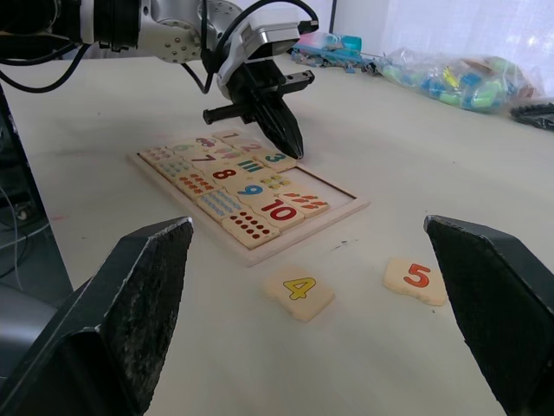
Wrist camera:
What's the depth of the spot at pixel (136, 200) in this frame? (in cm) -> 28.4 cm
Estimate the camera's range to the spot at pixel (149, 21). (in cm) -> 32.6 cm
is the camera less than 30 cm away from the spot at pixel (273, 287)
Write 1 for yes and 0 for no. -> 1
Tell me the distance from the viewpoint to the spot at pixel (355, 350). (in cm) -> 17.2 cm
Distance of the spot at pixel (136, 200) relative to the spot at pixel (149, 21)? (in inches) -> 7.2 in
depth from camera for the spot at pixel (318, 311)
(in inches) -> 7.6 in
